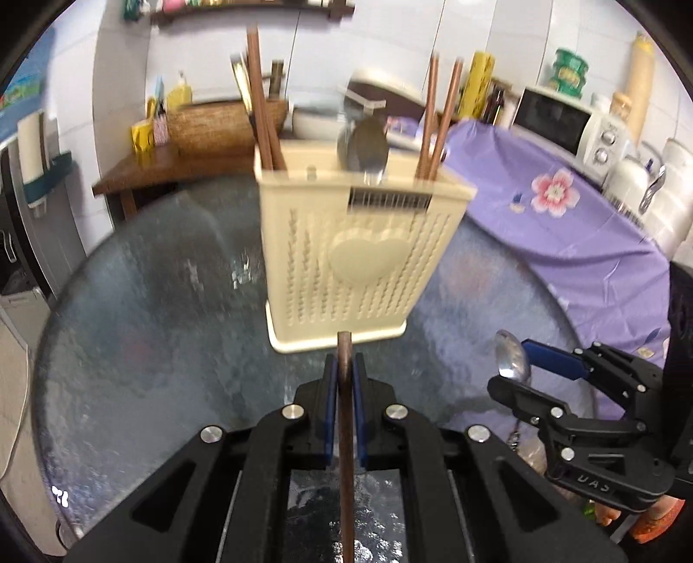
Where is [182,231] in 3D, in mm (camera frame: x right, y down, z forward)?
(-245, -92, 338)

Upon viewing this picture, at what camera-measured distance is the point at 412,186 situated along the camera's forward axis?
143 mm

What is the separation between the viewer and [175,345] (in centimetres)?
21.3

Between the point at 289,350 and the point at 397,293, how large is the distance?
4.20 inches

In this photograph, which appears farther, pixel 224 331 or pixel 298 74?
pixel 298 74

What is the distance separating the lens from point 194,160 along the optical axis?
0.559 metres

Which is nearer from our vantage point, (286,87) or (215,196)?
(215,196)

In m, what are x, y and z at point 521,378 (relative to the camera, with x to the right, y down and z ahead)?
(0.109, 0.053, 0.133)

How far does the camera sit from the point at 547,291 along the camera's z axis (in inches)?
15.25

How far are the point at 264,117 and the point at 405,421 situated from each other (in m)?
0.176

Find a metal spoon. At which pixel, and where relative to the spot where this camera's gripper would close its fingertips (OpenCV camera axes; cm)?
(368, 150), offset (1.7, -13.7, 4.0)

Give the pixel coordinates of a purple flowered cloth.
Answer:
(576, 243)

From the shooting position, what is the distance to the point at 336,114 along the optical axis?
1.958 ft

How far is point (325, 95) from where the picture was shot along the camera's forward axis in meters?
0.867

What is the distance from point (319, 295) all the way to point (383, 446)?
13.4 centimetres

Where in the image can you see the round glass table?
[143, 329]

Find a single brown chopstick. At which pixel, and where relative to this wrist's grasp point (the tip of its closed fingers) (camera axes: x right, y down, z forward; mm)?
(345, 455), offset (0, 42, -22)

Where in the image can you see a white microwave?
[568, 121]

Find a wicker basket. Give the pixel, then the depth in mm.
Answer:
[217,126], 512 mm

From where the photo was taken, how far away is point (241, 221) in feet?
1.244

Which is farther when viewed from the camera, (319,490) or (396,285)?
(396,285)

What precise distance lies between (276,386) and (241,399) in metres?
0.033

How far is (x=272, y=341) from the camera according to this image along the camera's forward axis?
9.29 inches
